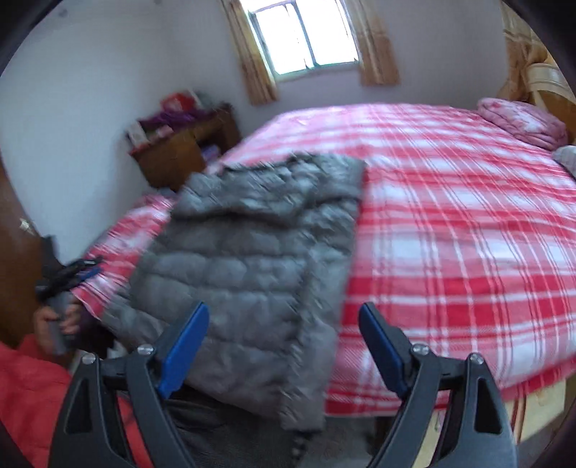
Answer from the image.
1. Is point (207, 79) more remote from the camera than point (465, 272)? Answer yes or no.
Yes
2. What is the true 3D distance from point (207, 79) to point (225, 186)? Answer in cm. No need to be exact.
Close to 258 centimetres.
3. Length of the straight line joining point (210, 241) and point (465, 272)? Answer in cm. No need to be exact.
Looks like 44 centimetres.
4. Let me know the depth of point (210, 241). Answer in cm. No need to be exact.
42 centimetres or so.
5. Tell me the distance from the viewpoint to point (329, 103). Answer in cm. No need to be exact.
It's about 201 centimetres away.
